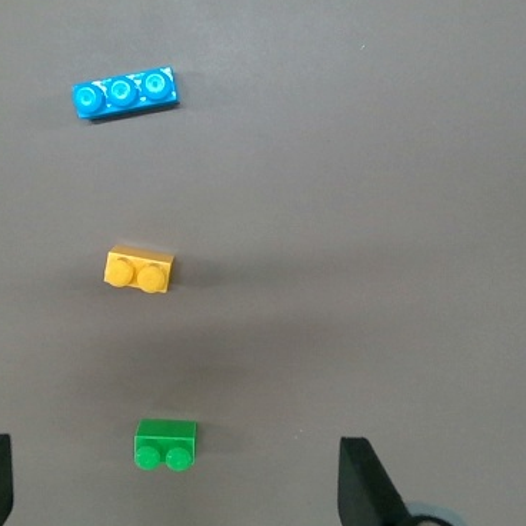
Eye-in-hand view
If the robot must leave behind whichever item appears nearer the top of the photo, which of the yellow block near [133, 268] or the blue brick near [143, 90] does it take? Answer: the yellow block
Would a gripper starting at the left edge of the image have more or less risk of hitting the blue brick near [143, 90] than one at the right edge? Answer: more
